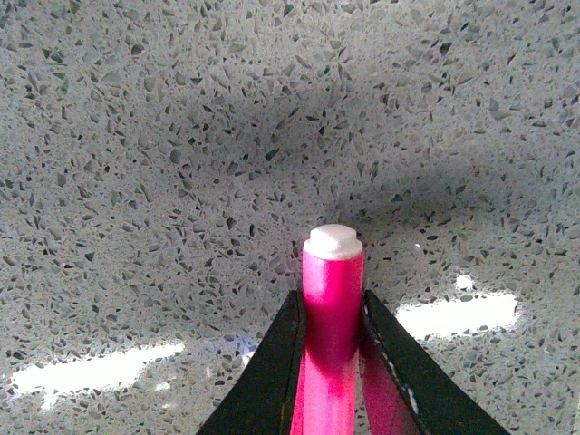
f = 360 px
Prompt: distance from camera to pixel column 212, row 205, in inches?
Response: 3.8 inches.

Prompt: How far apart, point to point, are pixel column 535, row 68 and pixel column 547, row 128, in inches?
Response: 0.6 inches.

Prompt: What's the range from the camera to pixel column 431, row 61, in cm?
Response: 8.6 centimetres.

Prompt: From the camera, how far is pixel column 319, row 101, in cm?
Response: 8.9 centimetres.

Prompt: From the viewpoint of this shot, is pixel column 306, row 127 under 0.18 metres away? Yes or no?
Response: Yes.

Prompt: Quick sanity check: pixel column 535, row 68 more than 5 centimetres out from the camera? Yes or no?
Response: Yes.

